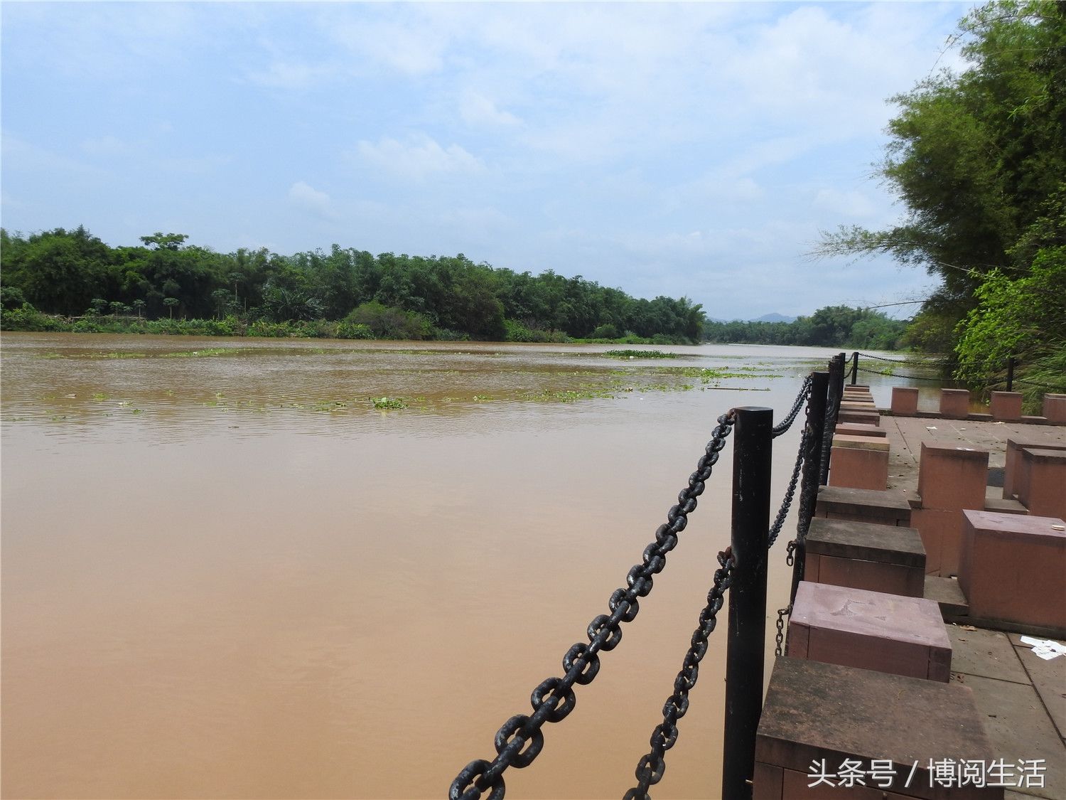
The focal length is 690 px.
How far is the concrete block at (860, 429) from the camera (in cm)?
477.0
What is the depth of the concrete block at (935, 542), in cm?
365.0
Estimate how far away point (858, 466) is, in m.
4.043
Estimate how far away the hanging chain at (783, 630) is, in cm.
310.2
